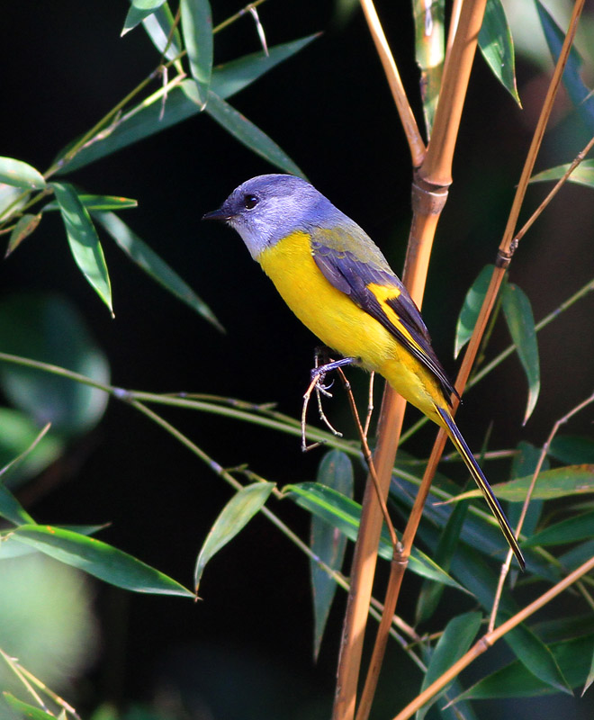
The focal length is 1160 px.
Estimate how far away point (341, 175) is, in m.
0.56
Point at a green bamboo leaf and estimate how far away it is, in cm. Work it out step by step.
Location: (328, 542)
Edge pixels: (315, 657), (338, 450)
Span in pixels = sqrt((338 - 315)**2 + (657 - 450)**2) = 208 px
True span ~ 7.8 cm
Depth = focal length * true span / span in pixels = 1160 * 7.8 / 208 = 43.5 cm
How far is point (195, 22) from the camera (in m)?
0.39
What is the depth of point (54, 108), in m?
0.56
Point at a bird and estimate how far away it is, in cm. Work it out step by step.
Location: (348, 298)
Edge pixels: (251, 179), (524, 568)
Span in pixels = sqrt((524 - 251)**2 + (568 - 179)**2) = 475 px
True span ~ 16.5 cm
Depth = focal length * true span / span in pixels = 1160 * 16.5 / 475 = 40.3 cm
